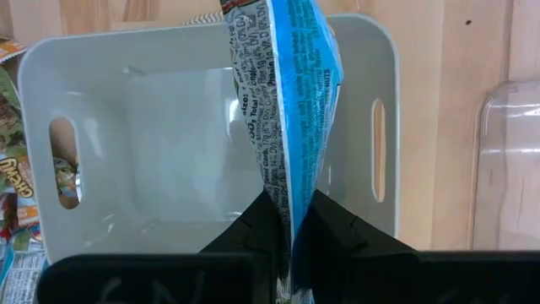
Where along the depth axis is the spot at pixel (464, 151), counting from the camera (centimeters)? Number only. 22
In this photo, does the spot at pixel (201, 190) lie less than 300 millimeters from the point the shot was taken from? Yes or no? Yes
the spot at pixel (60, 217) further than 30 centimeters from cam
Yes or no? No
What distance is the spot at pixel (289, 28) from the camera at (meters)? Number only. 0.07
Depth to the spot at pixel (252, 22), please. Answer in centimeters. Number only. 7
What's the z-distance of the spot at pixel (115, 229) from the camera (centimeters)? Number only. 19
